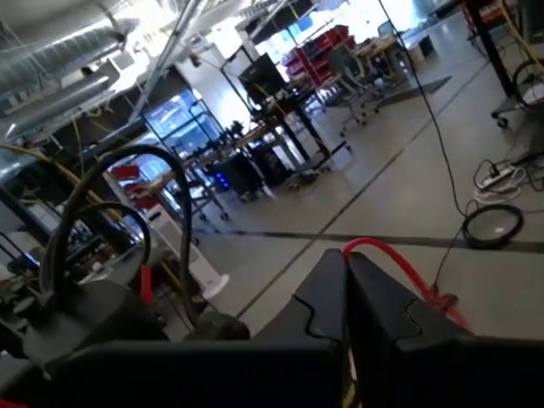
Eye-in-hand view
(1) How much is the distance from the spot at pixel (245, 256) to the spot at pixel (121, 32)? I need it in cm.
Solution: Approx. 298 cm.
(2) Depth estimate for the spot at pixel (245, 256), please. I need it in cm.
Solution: Approx. 361 cm.
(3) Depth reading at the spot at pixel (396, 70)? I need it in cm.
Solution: Approx. 493 cm.
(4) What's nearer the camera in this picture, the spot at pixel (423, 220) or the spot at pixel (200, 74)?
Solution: The spot at pixel (423, 220).
